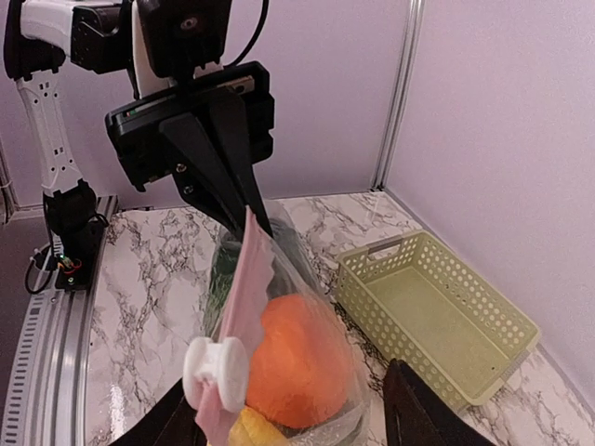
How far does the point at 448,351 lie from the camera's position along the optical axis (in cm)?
42.8

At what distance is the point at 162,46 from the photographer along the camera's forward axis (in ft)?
0.359

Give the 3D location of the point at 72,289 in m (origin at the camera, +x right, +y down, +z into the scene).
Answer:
(-0.364, 0.115, 0.443)

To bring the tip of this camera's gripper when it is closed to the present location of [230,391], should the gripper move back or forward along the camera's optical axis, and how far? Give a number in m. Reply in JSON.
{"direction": "back", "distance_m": 0.038}

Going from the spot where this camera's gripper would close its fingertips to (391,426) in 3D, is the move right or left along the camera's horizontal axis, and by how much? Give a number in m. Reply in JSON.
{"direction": "right", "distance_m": 0.029}

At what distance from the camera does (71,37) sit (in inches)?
8.54

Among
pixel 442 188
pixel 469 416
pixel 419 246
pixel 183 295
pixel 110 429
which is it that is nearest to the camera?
pixel 110 429

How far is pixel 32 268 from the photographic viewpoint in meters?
0.466

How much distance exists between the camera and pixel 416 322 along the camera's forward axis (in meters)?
0.477

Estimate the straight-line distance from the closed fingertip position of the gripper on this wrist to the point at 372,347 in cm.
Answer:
38.5

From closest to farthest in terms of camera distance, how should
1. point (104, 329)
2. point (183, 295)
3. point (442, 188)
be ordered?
point (104, 329)
point (183, 295)
point (442, 188)

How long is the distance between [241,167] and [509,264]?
60.9 centimetres

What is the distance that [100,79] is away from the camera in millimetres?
559

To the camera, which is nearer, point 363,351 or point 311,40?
point 363,351

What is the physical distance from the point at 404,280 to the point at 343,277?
16.5cm

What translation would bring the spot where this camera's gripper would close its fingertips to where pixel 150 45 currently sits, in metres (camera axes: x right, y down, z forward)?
(-0.058, -0.121, 0.012)

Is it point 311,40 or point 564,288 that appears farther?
point 311,40

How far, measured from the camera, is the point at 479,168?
1.962ft

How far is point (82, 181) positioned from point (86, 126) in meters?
0.243

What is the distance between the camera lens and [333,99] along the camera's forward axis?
0.765 m

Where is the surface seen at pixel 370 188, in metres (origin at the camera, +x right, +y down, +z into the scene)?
(0.245, -0.100, 0.958)

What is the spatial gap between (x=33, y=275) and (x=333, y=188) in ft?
2.533

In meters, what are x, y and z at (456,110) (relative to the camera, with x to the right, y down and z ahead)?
(0.380, -0.252, 0.635)

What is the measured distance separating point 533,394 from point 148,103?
1.980 ft

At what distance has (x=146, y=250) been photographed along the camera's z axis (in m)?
0.561

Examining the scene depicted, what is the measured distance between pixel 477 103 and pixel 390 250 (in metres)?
0.373

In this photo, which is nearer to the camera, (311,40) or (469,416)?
(469,416)
